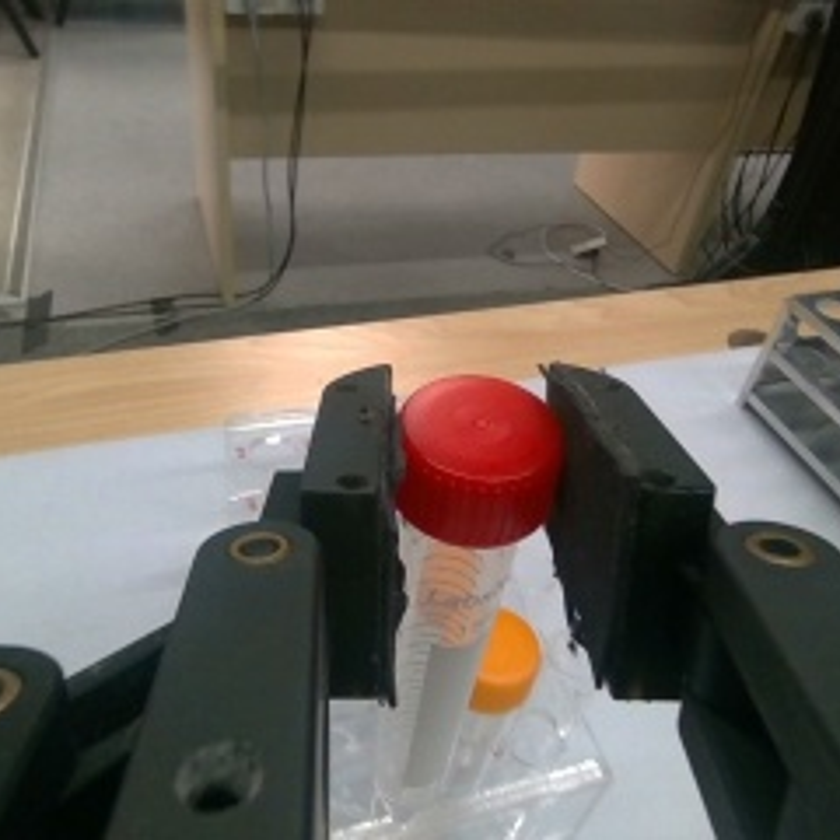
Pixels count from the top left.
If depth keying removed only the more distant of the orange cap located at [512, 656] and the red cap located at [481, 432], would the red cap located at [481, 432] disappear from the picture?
no
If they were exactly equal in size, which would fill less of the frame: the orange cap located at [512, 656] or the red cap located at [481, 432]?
the orange cap
